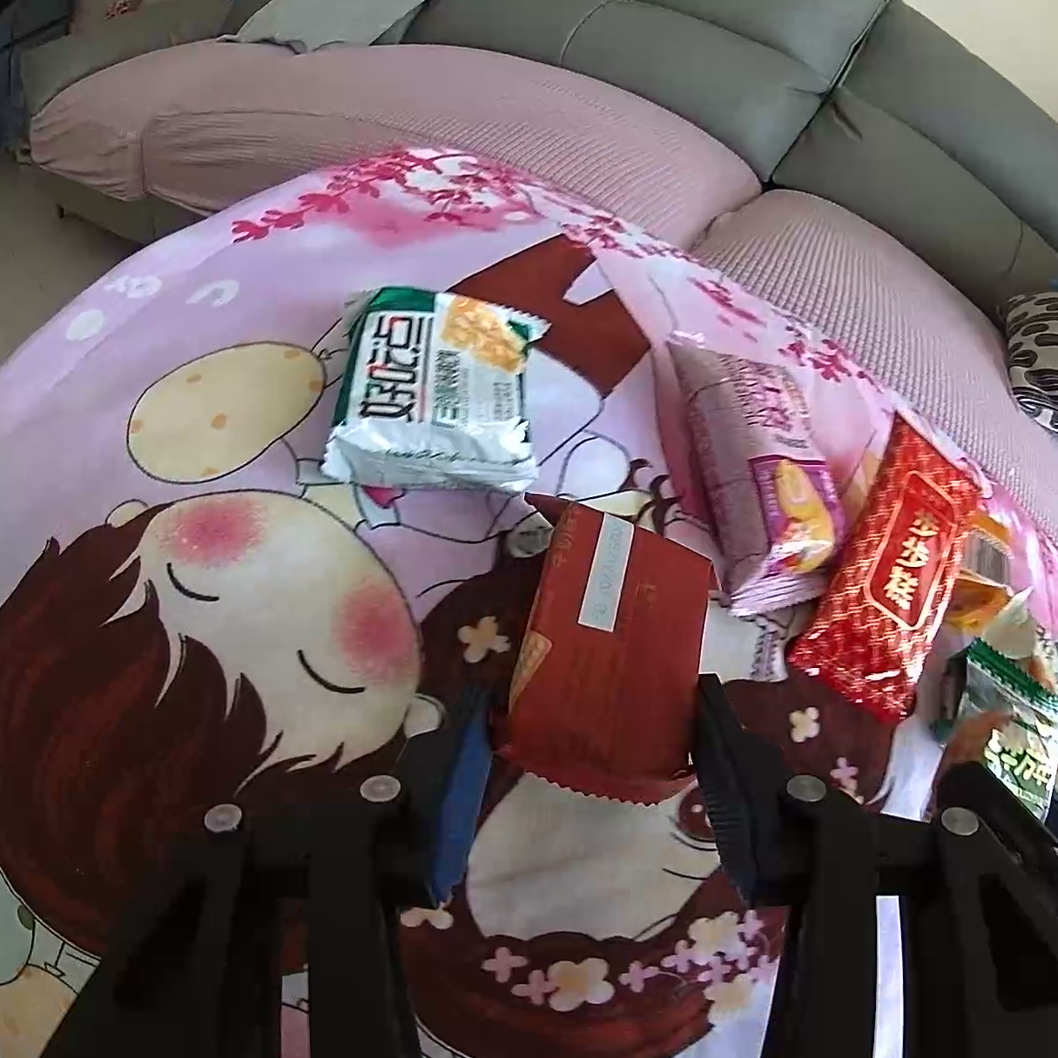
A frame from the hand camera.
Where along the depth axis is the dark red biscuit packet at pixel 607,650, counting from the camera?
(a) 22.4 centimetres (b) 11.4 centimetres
b
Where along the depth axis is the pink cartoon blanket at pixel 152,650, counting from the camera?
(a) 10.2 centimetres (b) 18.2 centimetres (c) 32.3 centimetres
a
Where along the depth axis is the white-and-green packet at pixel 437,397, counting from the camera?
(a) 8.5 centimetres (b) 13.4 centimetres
b
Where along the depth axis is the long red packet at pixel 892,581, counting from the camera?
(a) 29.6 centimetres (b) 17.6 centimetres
b
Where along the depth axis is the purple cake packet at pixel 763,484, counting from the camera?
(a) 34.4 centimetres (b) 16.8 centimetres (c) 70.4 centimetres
b
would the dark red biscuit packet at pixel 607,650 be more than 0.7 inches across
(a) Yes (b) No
a
